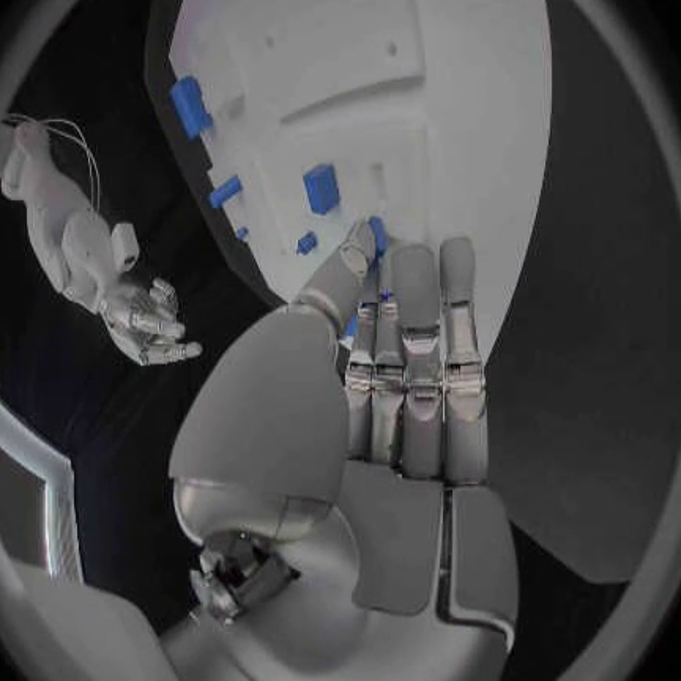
Could you estimate how far pixel 375,126 is from the camera? Roughly is fine. Answer: It's about 88 mm away.
Given pixel 434,241 and pixel 391,114, return the one closer to the camera. Answer: Looks like pixel 391,114.
How far off is pixel 502,189 from whoever took this picture? Roughly is fine. Answer: About 71 mm.
which is nearer, pixel 293,259 or pixel 459,166 Answer: Pixel 459,166 sits closer.
Q: distance between pixel 434,241 and pixel 492,208? Roughly is fine. Answer: About 39 mm.
How far off is pixel 502,189 from pixel 293,259? Roughly is fine. Answer: Somewhere around 232 mm.
Please determine how far apart pixel 391,114 and pixel 375,126 are. Roughly is fine. Answer: approx 11 mm
